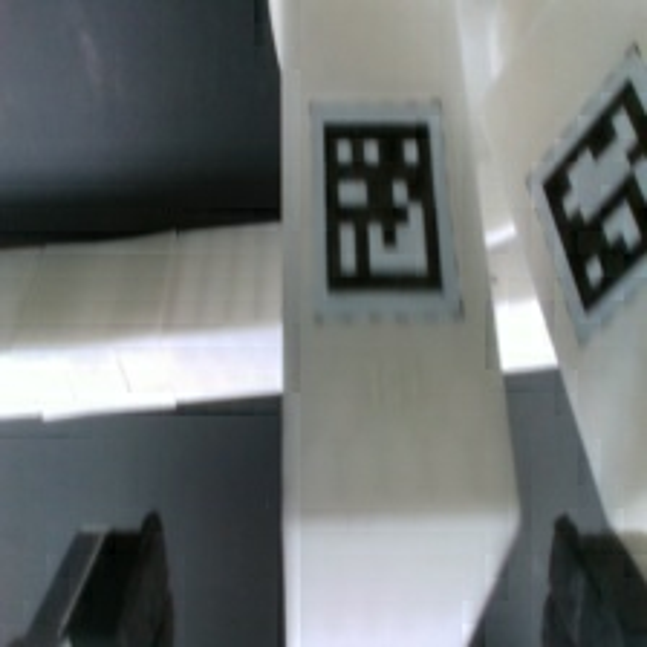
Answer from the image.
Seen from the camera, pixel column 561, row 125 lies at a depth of 103 millimetres.
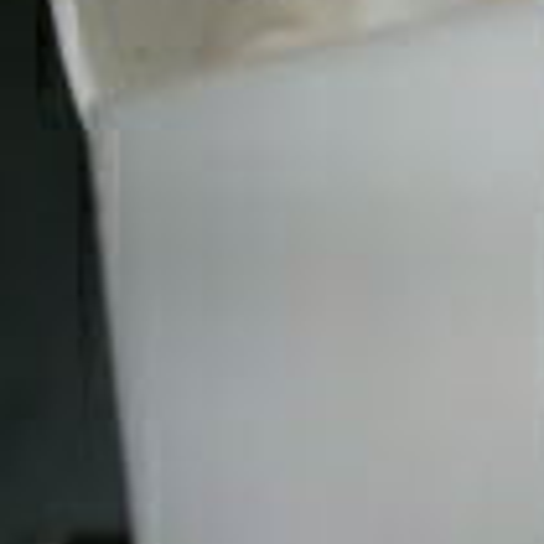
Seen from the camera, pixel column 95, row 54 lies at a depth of 146 millimetres.
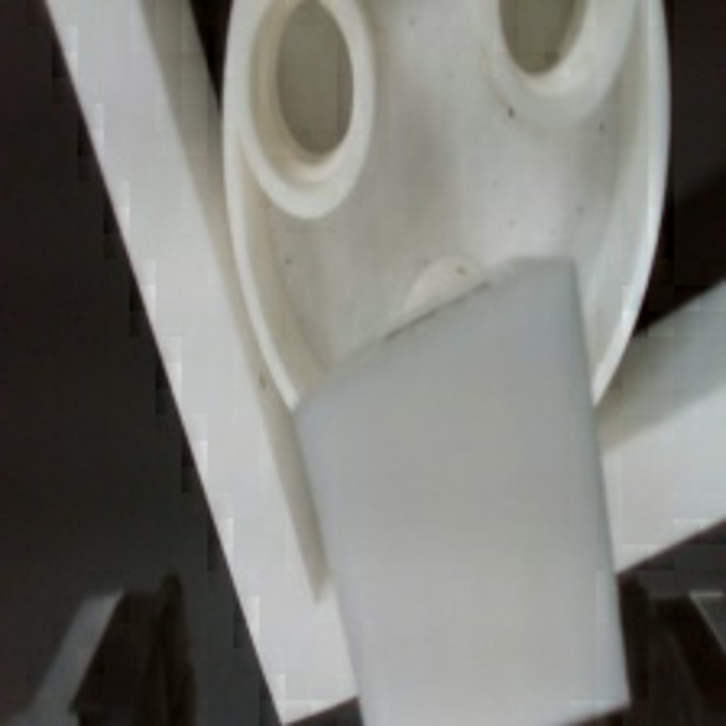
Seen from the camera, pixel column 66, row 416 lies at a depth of 174 millimetres.
